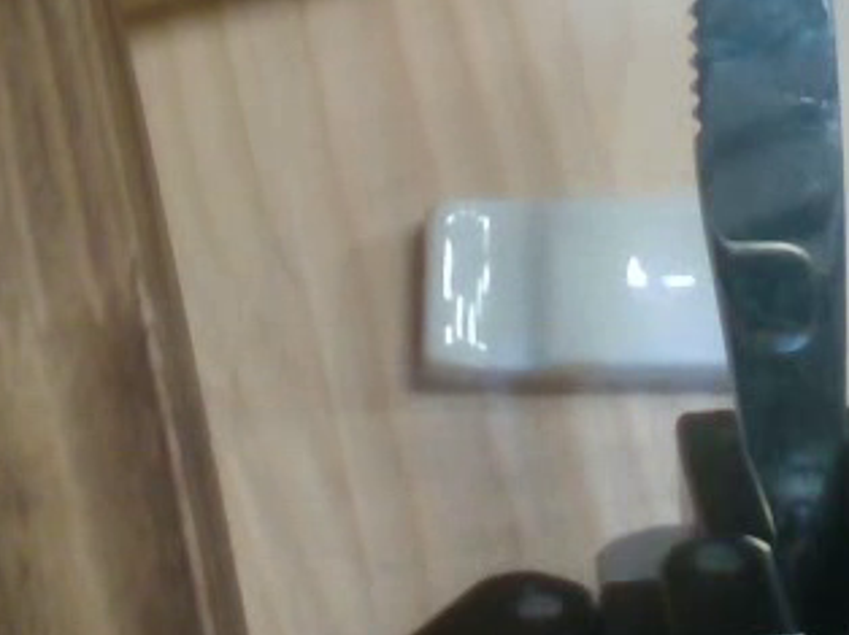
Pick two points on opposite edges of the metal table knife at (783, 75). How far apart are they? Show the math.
Actual size ≈ 1.4 cm
Endpoints: (696, 77), (836, 74)
Size in pixels = √((836 − 696)² + (77 − 74)²) = 140 px
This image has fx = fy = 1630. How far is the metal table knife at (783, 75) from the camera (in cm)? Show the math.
Distance from the camera = focal length × actual size ÷ size in pixels = 1630 × 1.4 ÷ 140 = 16.3 cm
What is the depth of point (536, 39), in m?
0.329
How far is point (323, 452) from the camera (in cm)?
31.4
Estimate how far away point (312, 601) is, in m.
0.307
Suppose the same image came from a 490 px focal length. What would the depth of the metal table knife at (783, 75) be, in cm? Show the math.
Distance from the camera = focal length × actual size ÷ size in pixels = 490 × 1.4 ÷ 140 = 4.9 cm
